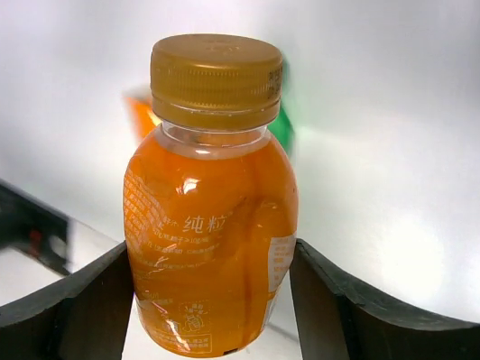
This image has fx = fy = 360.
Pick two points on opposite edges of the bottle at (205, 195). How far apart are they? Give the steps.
Physical span ≈ 5.6 cm
Edges: (124, 195), (297, 195)
Span in pixels = 297 - 124 = 173 px
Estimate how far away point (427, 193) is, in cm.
26.2
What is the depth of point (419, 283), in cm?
28.1
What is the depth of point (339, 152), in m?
0.287
